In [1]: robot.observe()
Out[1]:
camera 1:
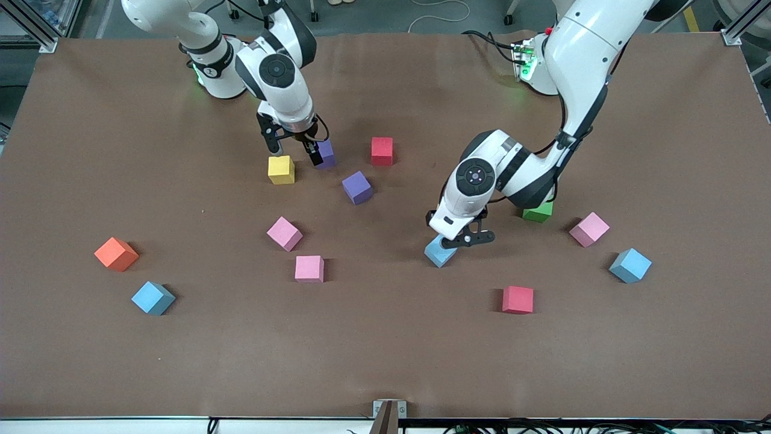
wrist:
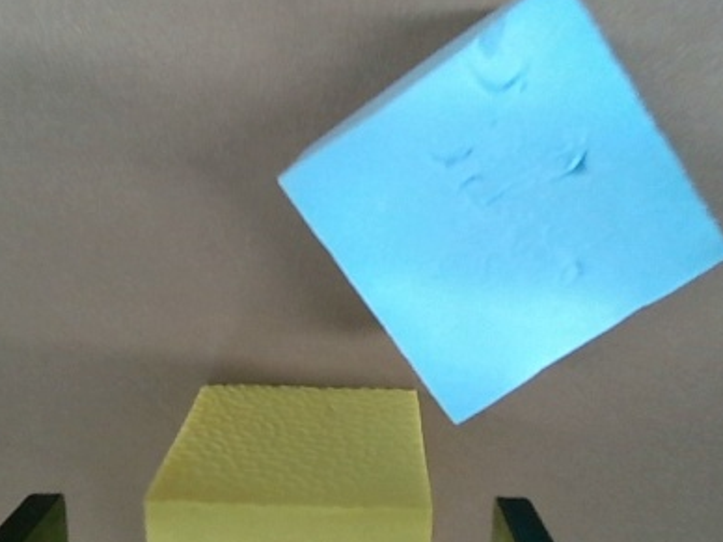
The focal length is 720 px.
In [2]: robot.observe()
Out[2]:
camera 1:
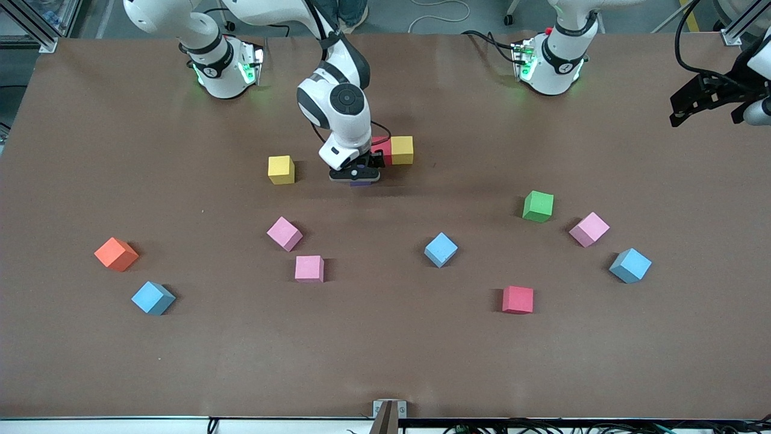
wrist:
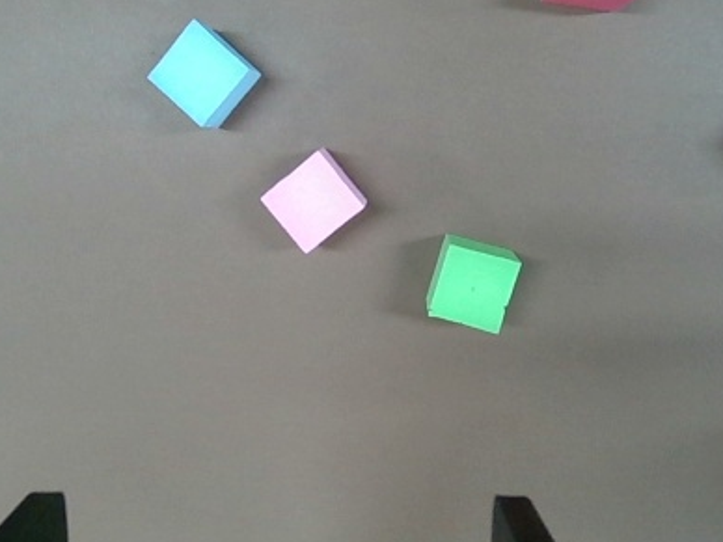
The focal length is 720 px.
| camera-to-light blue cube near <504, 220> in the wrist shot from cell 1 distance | 13.1 centimetres |
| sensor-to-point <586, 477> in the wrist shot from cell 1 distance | 21.1 centimetres |
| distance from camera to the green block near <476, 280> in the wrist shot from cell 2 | 58.7 centimetres |
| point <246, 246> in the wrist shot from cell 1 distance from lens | 19.4 centimetres |
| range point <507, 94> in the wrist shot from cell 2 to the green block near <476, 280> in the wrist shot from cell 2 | 16.4 centimetres |
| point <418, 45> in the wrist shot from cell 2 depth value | 61.3 centimetres |
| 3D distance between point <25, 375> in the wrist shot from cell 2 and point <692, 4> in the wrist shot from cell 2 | 68.1 centimetres |
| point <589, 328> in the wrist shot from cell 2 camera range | 65.4 centimetres |
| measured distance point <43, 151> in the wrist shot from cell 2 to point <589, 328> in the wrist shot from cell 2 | 51.7 centimetres |
